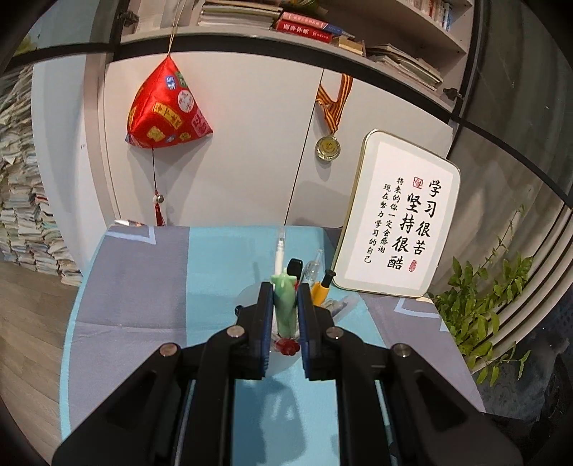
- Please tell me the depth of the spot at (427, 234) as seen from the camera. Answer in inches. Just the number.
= 12.0
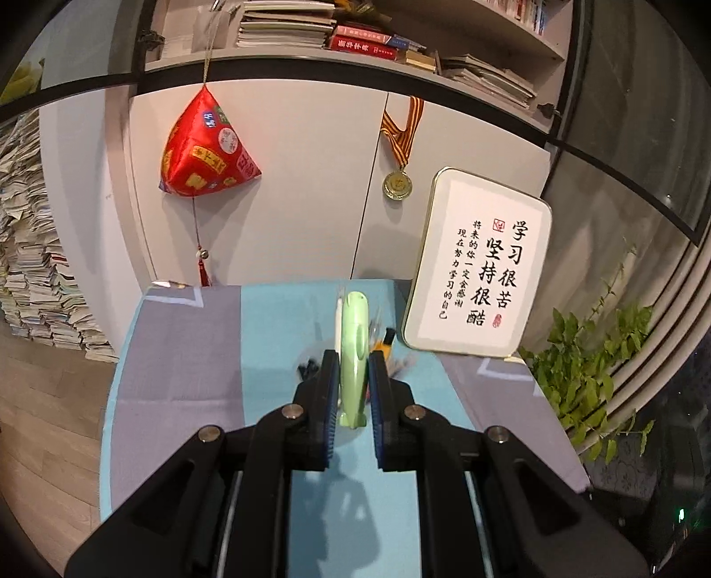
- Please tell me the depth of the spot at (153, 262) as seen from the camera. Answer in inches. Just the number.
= 20.9
